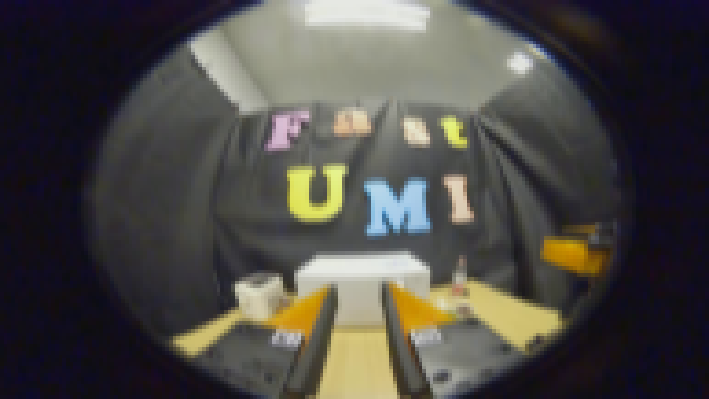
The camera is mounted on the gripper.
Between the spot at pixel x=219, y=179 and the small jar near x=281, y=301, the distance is 923 millimetres.
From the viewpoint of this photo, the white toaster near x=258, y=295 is 502 millimetres away.
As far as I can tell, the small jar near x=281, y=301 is 555 millimetres from the camera.
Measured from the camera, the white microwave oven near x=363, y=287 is 504 millimetres away.
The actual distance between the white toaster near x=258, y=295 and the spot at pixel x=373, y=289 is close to 422 millimetres.
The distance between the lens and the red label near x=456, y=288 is 639 millimetres.
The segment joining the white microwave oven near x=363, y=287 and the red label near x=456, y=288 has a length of 492 millimetres.
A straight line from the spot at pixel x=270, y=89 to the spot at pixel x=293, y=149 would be 2175 millimetres long.
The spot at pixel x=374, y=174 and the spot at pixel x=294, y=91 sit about 2410 millimetres from each other.
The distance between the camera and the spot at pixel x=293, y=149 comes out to 1036 millimetres.
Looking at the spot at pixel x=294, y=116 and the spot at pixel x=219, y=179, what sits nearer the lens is the spot at pixel x=219, y=179.
